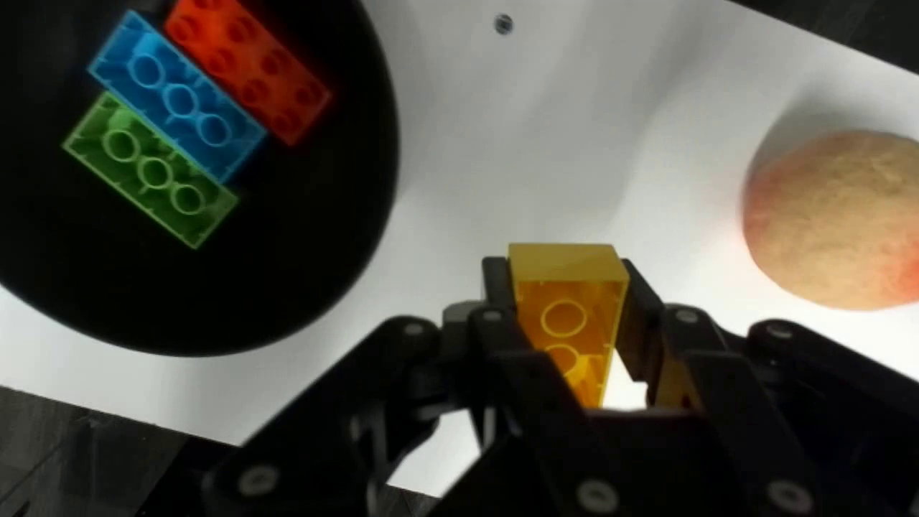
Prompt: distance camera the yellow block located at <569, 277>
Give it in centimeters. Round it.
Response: 14 cm

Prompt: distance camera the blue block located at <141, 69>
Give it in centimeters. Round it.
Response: 20 cm

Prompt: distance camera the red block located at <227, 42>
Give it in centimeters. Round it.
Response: 20 cm

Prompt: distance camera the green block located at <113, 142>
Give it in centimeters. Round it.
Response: 21 cm

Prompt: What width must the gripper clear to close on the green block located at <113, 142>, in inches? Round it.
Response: 1 in

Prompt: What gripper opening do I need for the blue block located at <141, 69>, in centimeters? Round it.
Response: 3 cm

